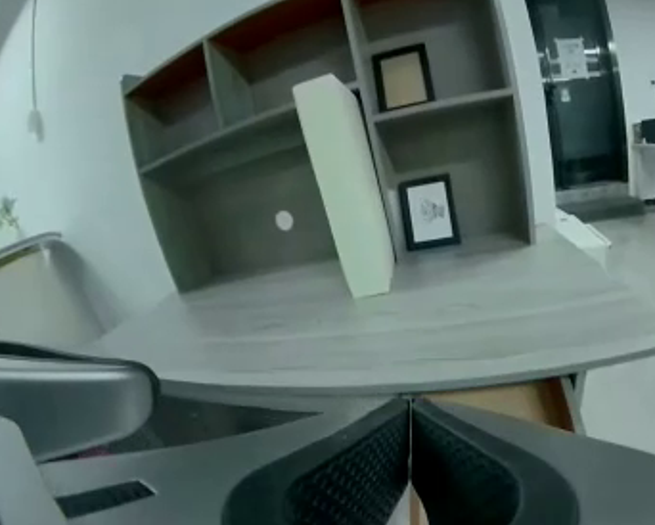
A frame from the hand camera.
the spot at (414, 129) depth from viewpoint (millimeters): 551
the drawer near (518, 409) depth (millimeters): 279
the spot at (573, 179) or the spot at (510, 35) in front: spot at (510, 35)
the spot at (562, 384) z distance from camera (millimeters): 232
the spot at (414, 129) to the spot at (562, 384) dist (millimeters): 533
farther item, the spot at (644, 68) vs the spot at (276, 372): spot at (644, 68)
